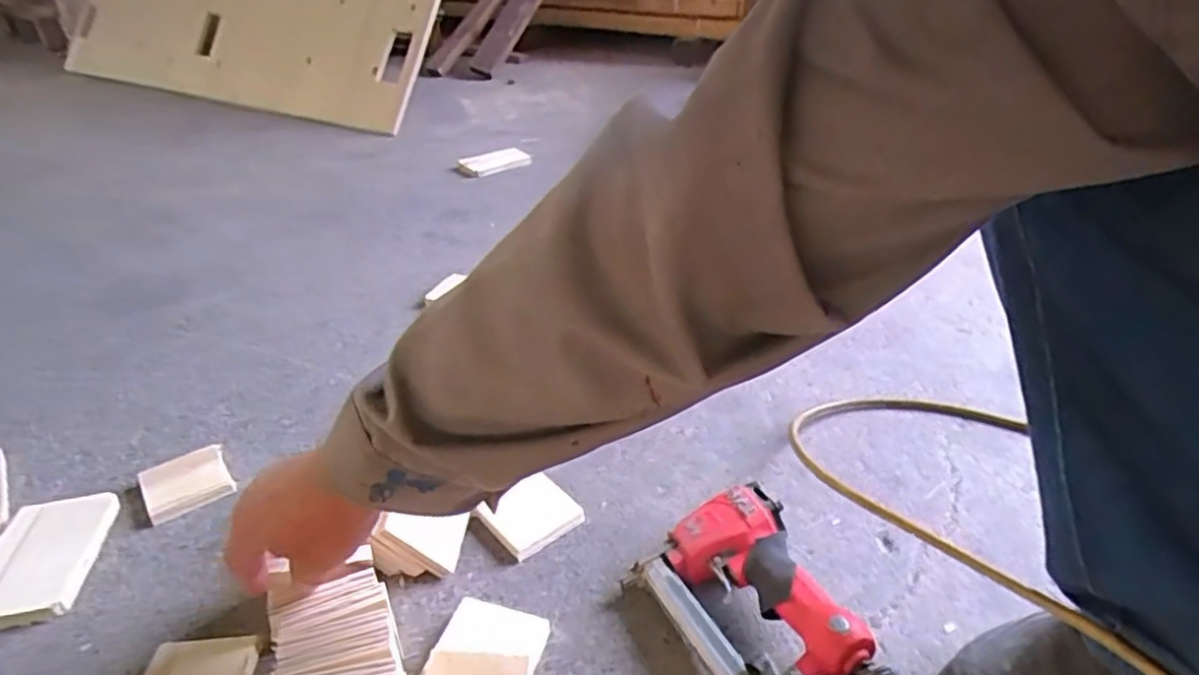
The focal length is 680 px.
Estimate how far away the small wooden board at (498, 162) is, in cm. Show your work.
Opposite edges: (458, 170), (529, 154)
True size ≈ 16.0 cm
Size in the image = sqrt((529 - 458)^2 + (170 - 154)^2) = 73 px
Distance from the camera = focal length * true size / size in the image = 680 * 16.0 / 73 = 149.0 cm
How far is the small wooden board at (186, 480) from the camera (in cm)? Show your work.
Opposite edges: (143, 500), (227, 467)
True size ≈ 9.0 cm
Size in the image = sqrt((227 - 143)^2 + (500 - 467)^2) = 90 px
Distance from the camera = focal length * true size / size in the image = 680 * 9.0 / 90 = 68.0 cm
